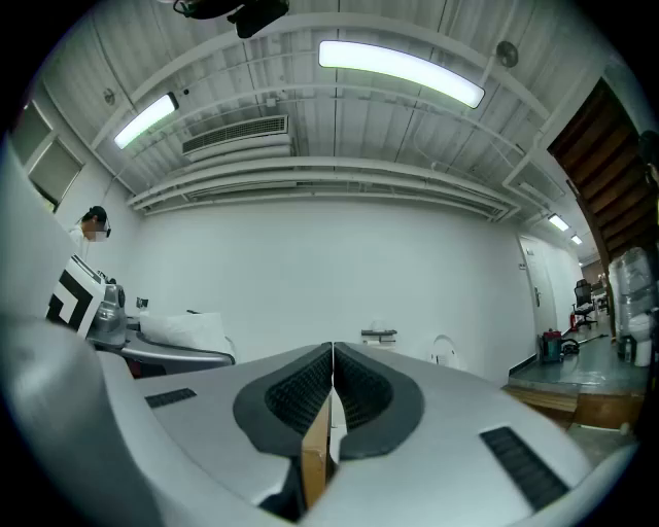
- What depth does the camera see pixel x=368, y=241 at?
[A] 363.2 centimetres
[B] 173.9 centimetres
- B
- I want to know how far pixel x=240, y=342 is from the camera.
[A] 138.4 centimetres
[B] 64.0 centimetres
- A
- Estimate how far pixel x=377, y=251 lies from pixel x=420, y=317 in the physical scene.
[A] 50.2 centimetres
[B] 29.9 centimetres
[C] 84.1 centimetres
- C
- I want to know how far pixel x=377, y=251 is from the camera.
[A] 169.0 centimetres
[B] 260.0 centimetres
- A
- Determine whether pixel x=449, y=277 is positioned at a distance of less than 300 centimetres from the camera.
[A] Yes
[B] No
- A
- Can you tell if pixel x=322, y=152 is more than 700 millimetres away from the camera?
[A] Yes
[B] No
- A
